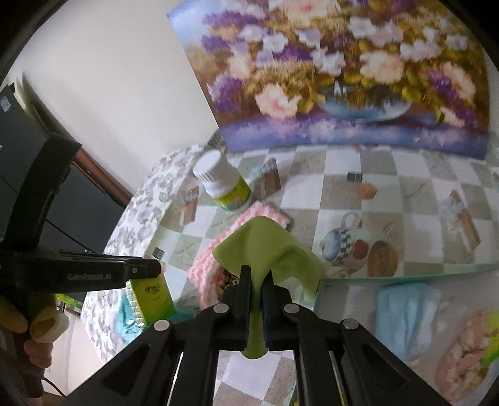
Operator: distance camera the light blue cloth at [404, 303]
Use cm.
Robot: about 12.5 cm
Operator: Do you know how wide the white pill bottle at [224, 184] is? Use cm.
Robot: about 5.7 cm
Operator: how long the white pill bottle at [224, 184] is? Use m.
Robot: about 0.105 m
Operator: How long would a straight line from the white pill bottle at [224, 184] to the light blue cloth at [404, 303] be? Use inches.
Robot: about 10.5 in
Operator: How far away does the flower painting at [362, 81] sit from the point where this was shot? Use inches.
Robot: about 8.1 in
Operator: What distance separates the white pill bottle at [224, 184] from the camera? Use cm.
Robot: about 27.0 cm
